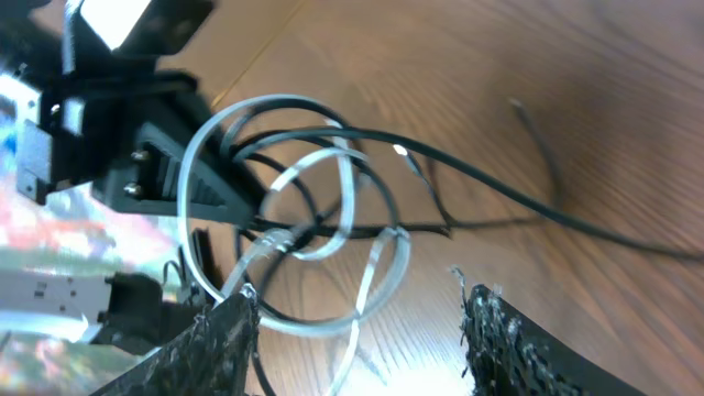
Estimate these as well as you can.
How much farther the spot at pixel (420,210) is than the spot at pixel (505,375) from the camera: 13.0 in.
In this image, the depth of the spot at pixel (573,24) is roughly 15.2 in.
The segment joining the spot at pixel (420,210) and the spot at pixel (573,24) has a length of 10.4 in.
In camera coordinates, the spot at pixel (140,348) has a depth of 17.2 in.
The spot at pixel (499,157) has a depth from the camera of 14.9 in.
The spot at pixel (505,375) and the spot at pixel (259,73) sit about 33.5 in from each other.
